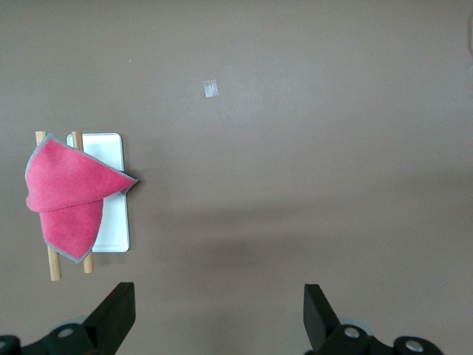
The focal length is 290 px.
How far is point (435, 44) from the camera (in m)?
0.523
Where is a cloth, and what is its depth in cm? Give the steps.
Pixel: (69, 184)
Endpoints: (45, 240), (90, 156)
Size in the image = √((90 − 45)² + (240 − 156)²) = 95 px
Physical size ≈ 14.9 cm
Depth = focal length × physical size ÷ size in the image = 290 × 14.9 ÷ 95 = 45.5 cm
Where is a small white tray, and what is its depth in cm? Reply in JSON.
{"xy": [102, 146], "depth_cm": 55.8}
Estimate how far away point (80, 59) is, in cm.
54.1
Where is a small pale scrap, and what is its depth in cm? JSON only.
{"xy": [211, 88], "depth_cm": 54.2}
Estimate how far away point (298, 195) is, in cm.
56.6
